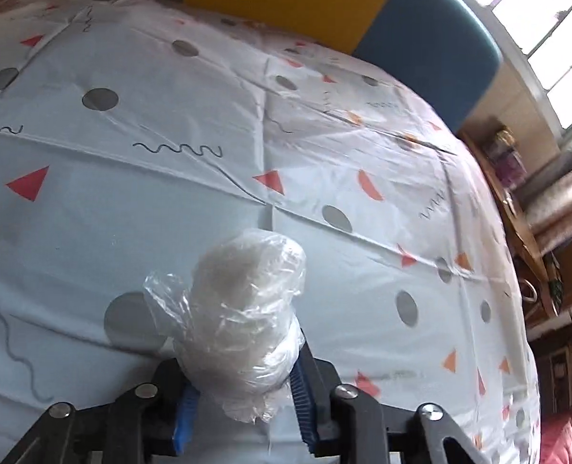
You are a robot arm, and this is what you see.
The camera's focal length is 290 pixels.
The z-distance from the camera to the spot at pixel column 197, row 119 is 21.9 cm.
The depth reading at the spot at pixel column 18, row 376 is 7.1 cm.
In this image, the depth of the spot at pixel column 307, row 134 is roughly 29.0 cm.
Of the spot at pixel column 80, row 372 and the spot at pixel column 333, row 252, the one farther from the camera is the spot at pixel column 333, row 252.
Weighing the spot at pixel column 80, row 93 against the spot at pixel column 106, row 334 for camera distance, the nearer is the spot at pixel column 106, row 334.
